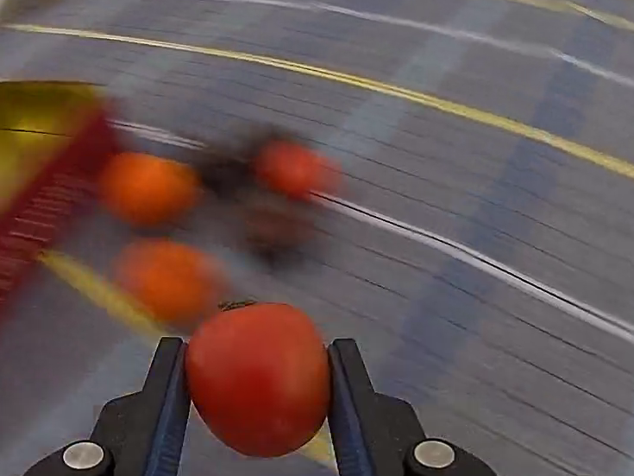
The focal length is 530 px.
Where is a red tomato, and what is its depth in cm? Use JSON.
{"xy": [256, 362], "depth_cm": 10.3}
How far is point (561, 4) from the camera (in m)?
0.409
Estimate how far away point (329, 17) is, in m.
0.443
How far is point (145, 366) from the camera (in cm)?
21.8
